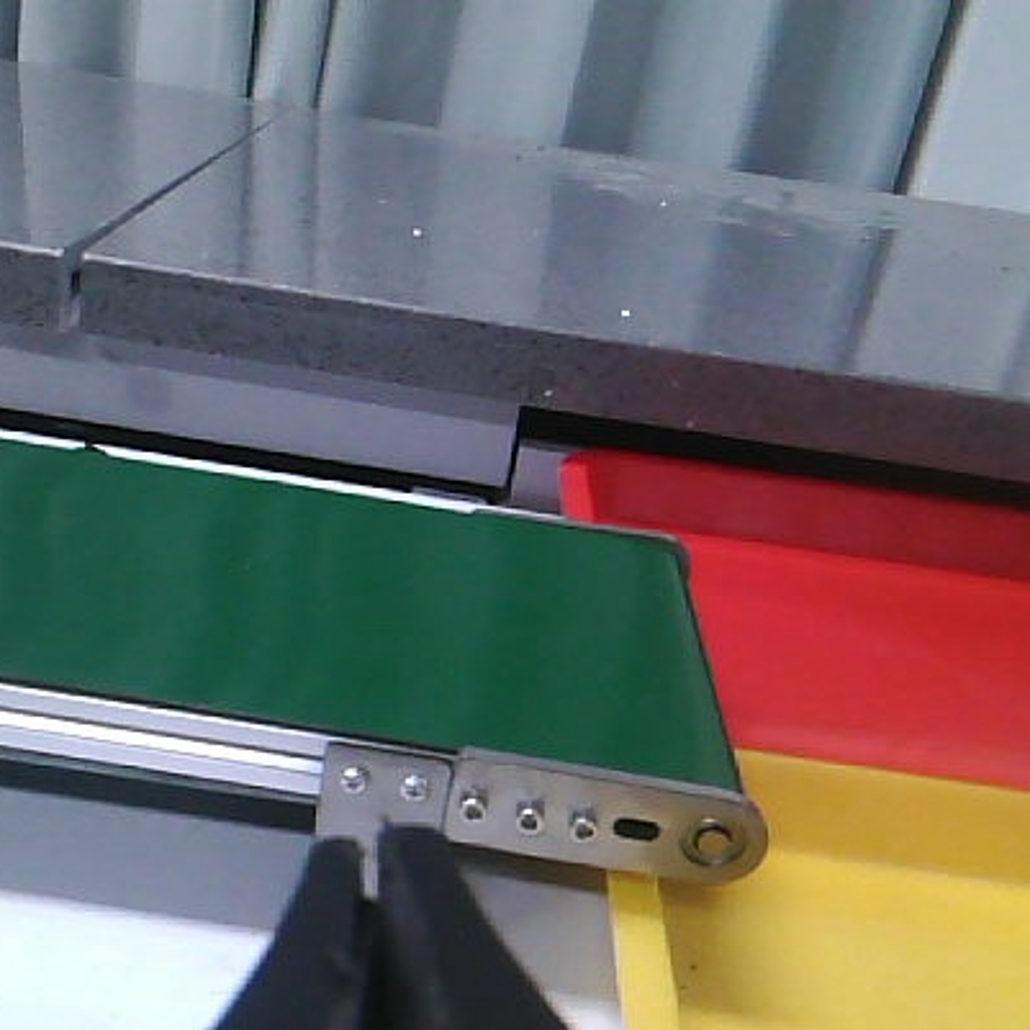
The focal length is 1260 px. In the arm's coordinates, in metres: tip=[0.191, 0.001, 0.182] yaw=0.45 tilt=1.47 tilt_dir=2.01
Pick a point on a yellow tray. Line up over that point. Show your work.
Yellow tray: pixel (951, 1005)
Where the gripper would land: below the picture
Gap right in the picture ≈ 0.178 m
Gap up in the picture ≈ 0.178 m
Picture right, in the arm's axes = (cos(yaw), sin(yaw)) = (cos(0.45), sin(0.45)) = (0.900, 0.435)
Picture up, in the arm's axes = (-sin(yaw), cos(yaw)) = (-0.435, 0.900)
Move = gap right × picture right + gap up × picture up = 0.178 × (0.900, 0.435) + 0.178 × (-0.435, 0.900) = (0.083, 0.238) m
New position = tip + move = (0.191, 0.001) + (0.083, 0.238) = (0.274, 0.239) m
Distance to move = √(0.083² + 0.238²) = 0.252 m
Lined up already (within 0.02 m)? 0.252 ≥ 0.02, so no
